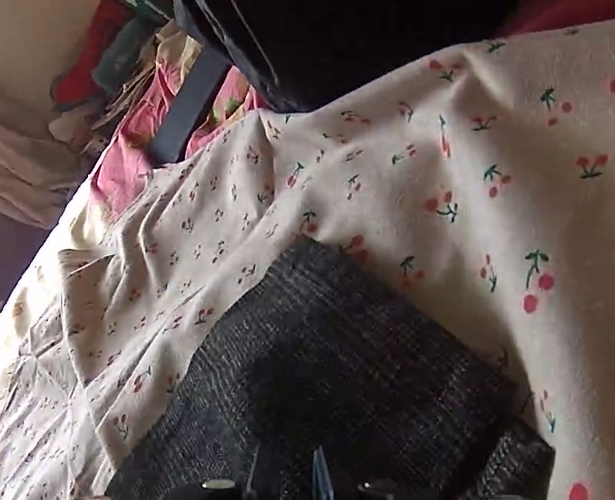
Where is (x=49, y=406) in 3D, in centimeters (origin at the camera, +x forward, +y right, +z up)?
(52.7, -26.2, -15.3)

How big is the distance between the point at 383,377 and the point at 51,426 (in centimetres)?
41.4

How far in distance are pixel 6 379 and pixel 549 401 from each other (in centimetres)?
69.1

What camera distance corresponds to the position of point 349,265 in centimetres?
23.1

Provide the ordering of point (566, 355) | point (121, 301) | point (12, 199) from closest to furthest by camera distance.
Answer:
1. point (566, 355)
2. point (121, 301)
3. point (12, 199)

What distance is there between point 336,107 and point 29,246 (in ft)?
6.478

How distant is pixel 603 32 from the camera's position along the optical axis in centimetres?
17.2

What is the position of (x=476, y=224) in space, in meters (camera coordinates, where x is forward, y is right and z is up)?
(0.204, 0.062, 0.010)

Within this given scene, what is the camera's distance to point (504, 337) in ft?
0.593

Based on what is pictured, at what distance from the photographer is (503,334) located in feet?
0.594

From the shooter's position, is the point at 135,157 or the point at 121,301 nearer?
the point at 121,301

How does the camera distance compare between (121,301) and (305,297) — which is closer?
(305,297)

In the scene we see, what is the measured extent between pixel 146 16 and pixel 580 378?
1674 mm

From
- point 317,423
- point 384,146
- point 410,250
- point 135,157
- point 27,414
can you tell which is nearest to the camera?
point 317,423

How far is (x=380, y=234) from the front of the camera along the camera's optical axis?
243 mm

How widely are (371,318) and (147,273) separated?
32.7 centimetres

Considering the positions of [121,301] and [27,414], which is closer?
[121,301]

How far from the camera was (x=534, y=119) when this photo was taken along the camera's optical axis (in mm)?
197

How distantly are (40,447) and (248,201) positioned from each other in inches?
12.06

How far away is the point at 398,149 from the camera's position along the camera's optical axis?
10.34 inches

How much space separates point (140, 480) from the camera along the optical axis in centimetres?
25.5

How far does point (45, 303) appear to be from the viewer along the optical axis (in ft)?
2.306

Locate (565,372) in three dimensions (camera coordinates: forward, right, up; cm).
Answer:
(14.6, 7.2, -3.2)
